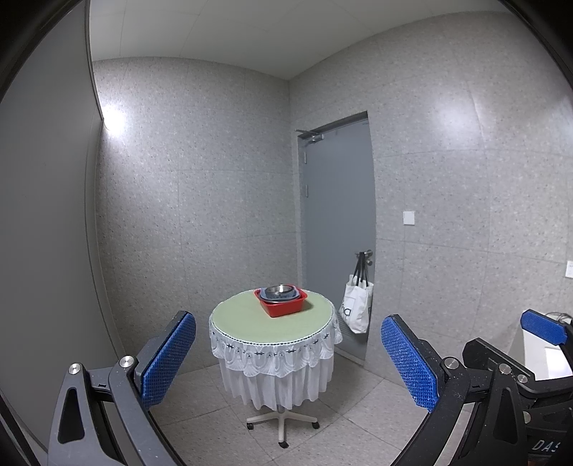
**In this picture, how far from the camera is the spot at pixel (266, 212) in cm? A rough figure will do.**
207 centimeters, roughly.

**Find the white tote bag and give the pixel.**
(356, 310)

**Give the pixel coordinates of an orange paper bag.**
I don't see the orange paper bag anywhere in the frame.

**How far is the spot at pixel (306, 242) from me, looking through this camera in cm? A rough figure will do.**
The depth is 235 centimeters.

